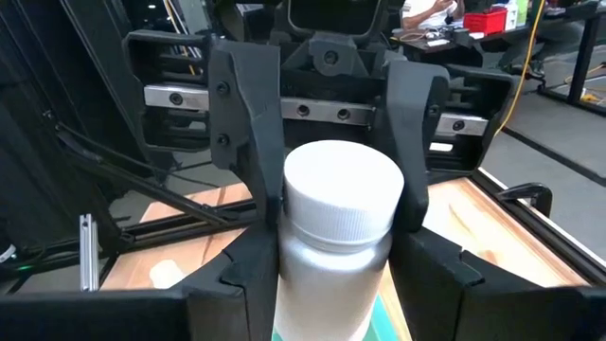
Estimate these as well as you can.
Give the 3D distance separating the held bottle at (342, 227) and the surface at (532, 54). Looks like 353.2 centimeters.
Need the closer of the held bottle at (342, 227) and the surface at (80, 15) to the camera. The held bottle at (342, 227), it seems.
Where along the depth axis is the surface at (482, 272), counting from the camera? It's about 6.3 centimeters away.
Depth of the surface at (298, 238) from the viewer? Approximately 8.3 centimeters.
